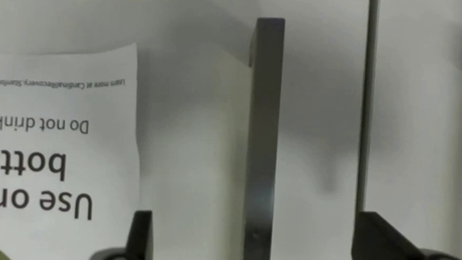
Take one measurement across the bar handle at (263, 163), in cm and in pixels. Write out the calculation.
True size ≈ 1.3 cm
Endpoints: (246, 163), (276, 164)
Size in pixels = √((276 - 246)² + (164 - 163)²) = 30 px
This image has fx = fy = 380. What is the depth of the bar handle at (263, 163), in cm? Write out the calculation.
Distance from the camera = focal length · true size / size in pixels = 380 · 1.3 / 30 = 16.5 cm
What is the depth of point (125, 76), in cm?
20.0
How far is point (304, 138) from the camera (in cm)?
19.5
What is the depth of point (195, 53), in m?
0.198
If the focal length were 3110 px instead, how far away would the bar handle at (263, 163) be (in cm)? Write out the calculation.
Distance from the camera = focal length · true size / size in pixels = 3110 · 1.3 / 30 = 134.8 cm
